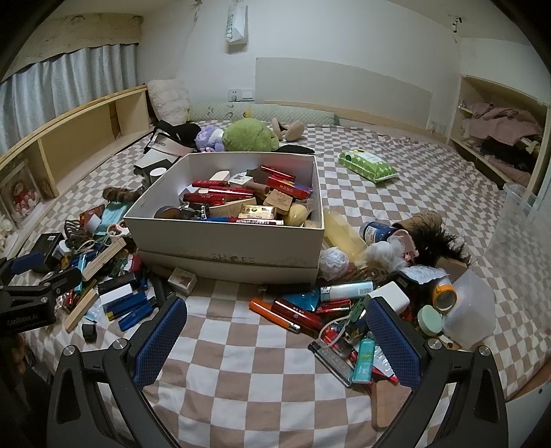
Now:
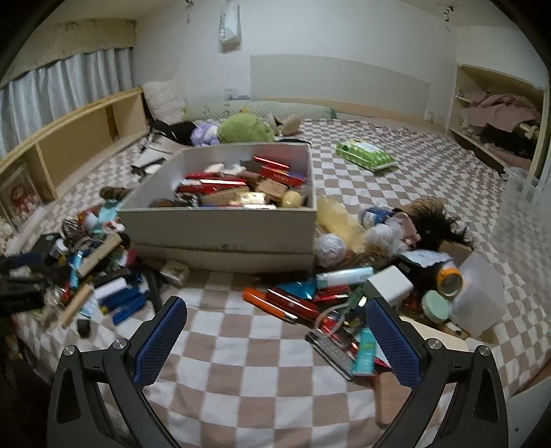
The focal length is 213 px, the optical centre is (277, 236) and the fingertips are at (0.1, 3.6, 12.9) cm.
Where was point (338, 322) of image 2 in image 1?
[339, 333]
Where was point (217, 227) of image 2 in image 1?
[226, 240]
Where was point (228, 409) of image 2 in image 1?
[236, 413]
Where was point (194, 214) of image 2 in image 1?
[202, 226]
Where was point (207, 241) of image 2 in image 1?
[215, 252]
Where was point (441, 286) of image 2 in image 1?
[436, 301]
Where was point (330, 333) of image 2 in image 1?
[331, 343]
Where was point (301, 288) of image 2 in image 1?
[304, 300]
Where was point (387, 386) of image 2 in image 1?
[382, 393]
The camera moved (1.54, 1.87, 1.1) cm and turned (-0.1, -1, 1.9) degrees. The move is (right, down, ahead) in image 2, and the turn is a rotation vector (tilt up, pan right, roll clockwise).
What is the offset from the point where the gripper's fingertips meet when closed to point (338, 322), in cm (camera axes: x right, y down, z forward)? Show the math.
Same point in image 1: (339, 333)
Lens distortion: too large to triangulate
Estimated depth ~ 24.5 cm
Right of the camera ~ 7.6 cm
Down from the camera ~ 10.7 cm
Offset = (right, down, depth) - fingertips = (7.6, 10.7, 24.5) - (0.1, 3.6, 12.9) = (7.5, 7.1, 11.6) cm
Would the fingertips close on that exact spot? no
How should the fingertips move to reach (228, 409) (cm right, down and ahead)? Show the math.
Same point in image 1: (236, 413)
Lens distortion: too large to triangulate
Estimated depth ~ 16.6 cm
Right of the camera ~ -5.2 cm
Down from the camera ~ 18.3 cm
Offset = (right, down, depth) - fingertips = (-5.2, 18.3, 16.6) - (0.1, 3.6, 12.9) = (-5.3, 14.7, 3.7) cm
Would the fingertips close on that exact spot? no
